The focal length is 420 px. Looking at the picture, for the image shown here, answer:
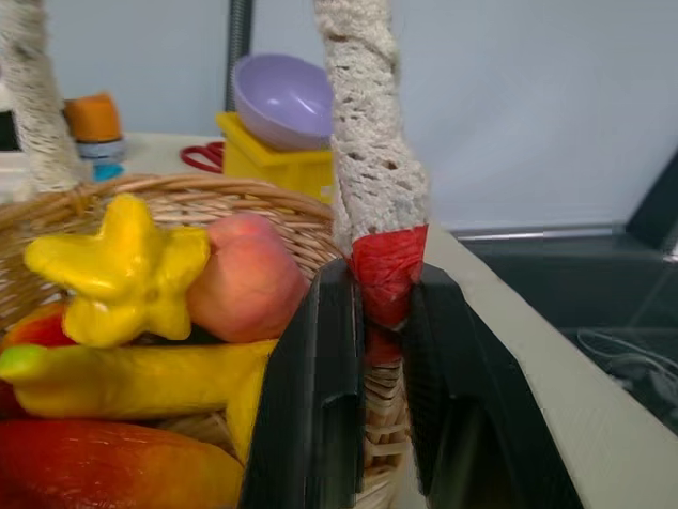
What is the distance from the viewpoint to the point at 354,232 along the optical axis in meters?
0.08

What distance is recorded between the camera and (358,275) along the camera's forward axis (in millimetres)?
81

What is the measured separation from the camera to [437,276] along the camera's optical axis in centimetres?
7.9

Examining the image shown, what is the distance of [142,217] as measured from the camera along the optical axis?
173mm

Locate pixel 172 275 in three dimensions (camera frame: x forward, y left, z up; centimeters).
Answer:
(17.1, 6.8, -0.9)

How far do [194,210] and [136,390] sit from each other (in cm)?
10.3

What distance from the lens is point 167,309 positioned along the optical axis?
0.17 metres

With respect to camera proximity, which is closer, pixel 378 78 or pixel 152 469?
pixel 378 78

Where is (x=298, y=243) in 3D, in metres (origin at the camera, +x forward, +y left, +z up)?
(0.247, 0.024, 0.007)

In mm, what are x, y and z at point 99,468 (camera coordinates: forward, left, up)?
(156, 90, -81)

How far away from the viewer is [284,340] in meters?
0.07

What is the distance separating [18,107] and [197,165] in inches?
13.95

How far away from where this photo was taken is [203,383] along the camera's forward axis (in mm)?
187

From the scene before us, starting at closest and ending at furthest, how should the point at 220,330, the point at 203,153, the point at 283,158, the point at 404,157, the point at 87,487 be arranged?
the point at 404,157
the point at 87,487
the point at 220,330
the point at 283,158
the point at 203,153

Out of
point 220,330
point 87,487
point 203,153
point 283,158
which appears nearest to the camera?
point 87,487

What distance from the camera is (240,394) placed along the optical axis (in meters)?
0.19

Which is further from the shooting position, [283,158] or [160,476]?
[283,158]

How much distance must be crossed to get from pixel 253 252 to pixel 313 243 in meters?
0.05

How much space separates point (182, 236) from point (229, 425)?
8.8 cm

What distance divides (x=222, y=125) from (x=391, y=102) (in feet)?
1.22

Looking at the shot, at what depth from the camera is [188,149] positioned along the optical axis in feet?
1.89

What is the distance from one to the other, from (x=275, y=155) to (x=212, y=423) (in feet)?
0.86
